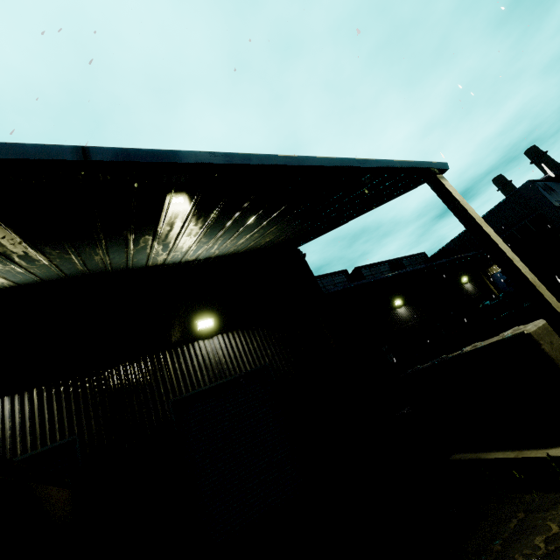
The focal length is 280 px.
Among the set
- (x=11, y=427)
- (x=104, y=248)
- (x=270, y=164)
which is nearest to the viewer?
(x=270, y=164)

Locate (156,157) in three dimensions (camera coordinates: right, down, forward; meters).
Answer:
(-1.42, -1.40, 3.21)

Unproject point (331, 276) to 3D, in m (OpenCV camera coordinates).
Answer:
(4.49, -0.27, 24.55)

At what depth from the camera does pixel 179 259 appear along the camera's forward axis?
26.9 ft

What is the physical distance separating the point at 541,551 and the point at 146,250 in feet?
27.8

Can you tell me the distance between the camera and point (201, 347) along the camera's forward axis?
329 inches

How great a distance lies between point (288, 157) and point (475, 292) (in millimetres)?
27745

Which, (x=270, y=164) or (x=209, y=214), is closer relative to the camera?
(x=270, y=164)

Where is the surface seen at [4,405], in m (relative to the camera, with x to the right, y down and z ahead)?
(-6.11, 2.79, 6.21)

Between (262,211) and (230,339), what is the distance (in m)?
4.70

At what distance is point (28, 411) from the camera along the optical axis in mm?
6297

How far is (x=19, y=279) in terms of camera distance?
20.4 ft

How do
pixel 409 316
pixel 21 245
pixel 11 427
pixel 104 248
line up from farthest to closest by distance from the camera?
pixel 409 316 > pixel 11 427 > pixel 104 248 > pixel 21 245

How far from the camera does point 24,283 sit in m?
6.61

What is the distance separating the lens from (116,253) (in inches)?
238

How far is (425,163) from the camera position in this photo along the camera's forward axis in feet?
19.0

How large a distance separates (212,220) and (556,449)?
7615 mm

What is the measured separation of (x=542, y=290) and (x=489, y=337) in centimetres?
1196

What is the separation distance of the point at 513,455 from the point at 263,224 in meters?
7.01

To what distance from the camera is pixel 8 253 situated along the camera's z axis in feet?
15.0

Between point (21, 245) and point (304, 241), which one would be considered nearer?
point (21, 245)

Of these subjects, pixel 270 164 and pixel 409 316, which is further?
pixel 409 316

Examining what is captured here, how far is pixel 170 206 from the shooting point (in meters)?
4.30
